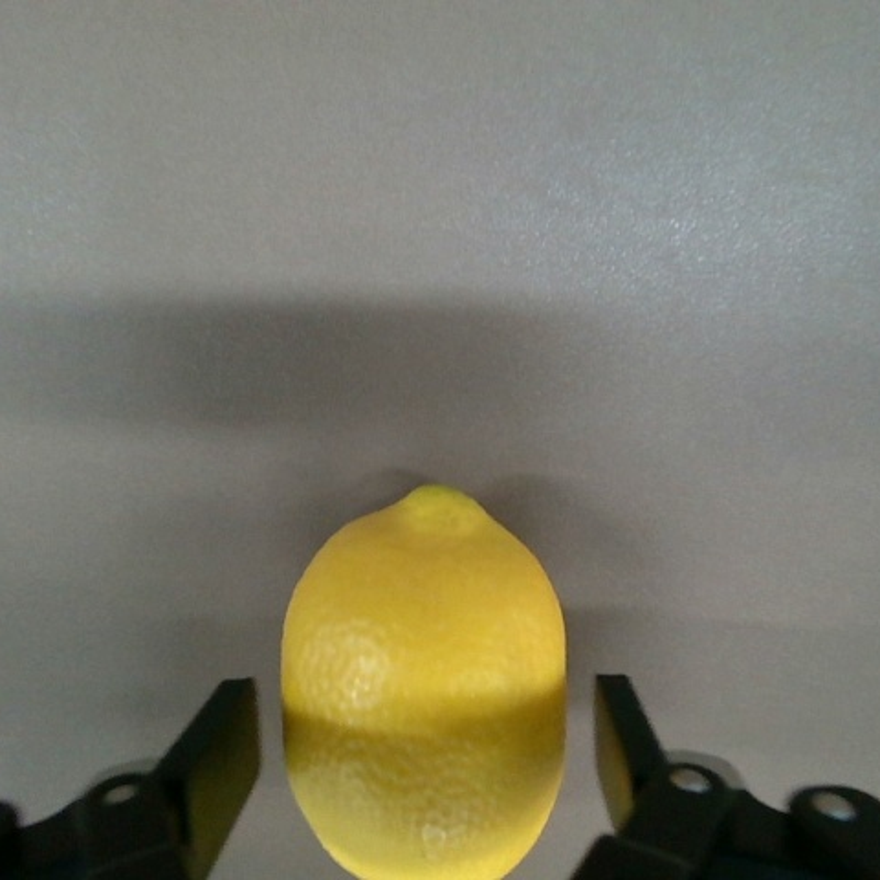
What is the depth value of the lemon at pixel [424, 690], in mm?
126 millimeters

